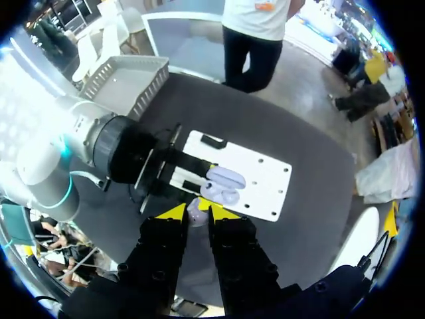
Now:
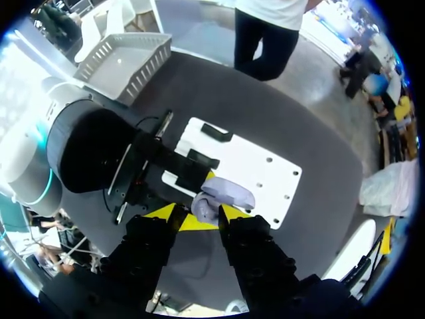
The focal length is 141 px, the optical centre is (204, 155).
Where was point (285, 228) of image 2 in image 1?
[283, 220]
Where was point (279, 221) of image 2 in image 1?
[276, 213]
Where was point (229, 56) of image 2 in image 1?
[220, 71]
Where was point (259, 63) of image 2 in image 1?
[248, 75]
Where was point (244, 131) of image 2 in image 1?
[238, 138]
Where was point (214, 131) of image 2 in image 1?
[211, 141]
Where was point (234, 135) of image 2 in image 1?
[229, 143]
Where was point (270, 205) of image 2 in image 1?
[266, 199]
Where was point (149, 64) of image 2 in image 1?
[151, 86]
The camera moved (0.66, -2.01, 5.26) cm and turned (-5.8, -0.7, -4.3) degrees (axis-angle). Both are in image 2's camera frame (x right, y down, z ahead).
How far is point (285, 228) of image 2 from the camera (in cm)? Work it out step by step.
In image 1: (283, 220)
Lens distortion: too large to triangulate
Estimated depth ≈ 27.0 cm
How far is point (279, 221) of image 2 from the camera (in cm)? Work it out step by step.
In image 1: (276, 213)
Lens distortion: too large to triangulate
Estimated depth ≈ 26.8 cm
